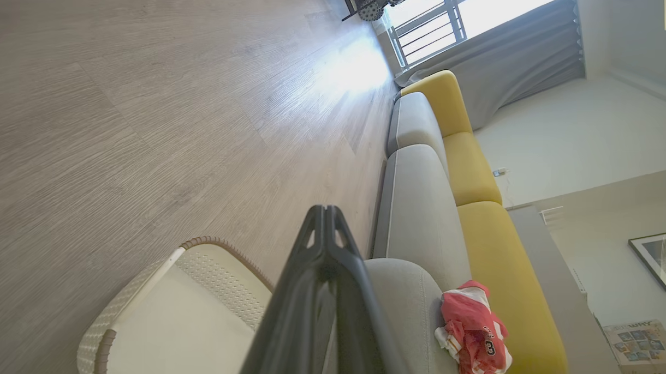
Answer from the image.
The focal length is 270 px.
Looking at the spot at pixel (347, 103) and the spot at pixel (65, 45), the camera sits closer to the spot at pixel (65, 45).
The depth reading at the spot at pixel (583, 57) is 10.4 ft.
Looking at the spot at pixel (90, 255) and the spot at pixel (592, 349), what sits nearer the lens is the spot at pixel (90, 255).
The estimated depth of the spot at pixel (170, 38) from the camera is 2.0 ft.
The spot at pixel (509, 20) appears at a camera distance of 10.5 ft.
